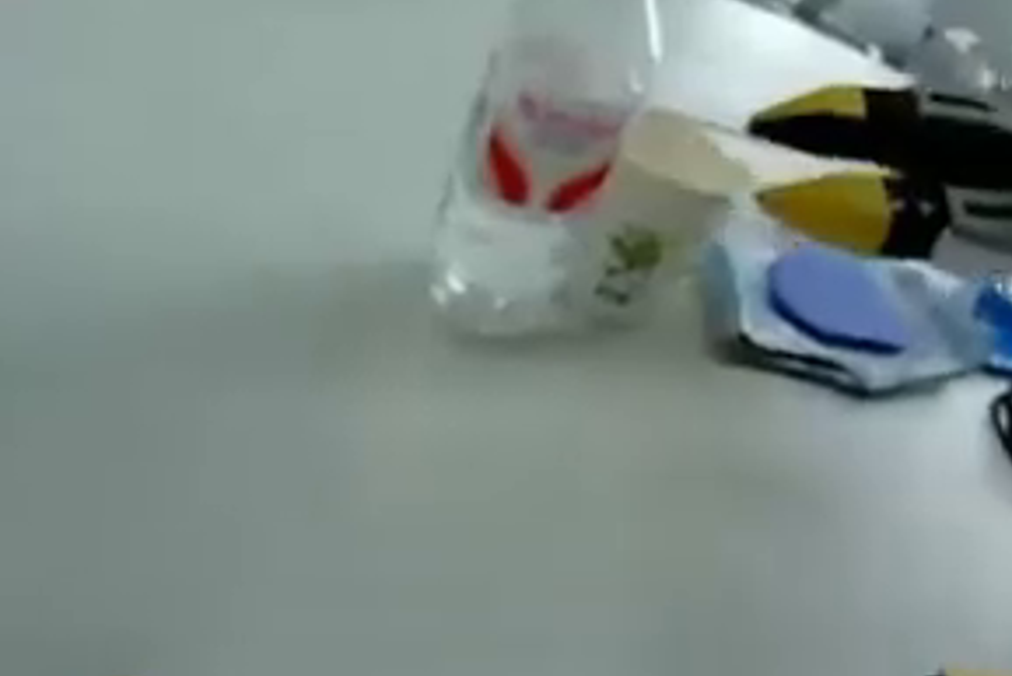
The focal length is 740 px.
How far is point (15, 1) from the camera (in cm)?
40.7
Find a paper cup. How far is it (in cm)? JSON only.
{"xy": [670, 187], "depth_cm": 28.5}
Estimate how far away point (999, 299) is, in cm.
47.0
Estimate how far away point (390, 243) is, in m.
0.33
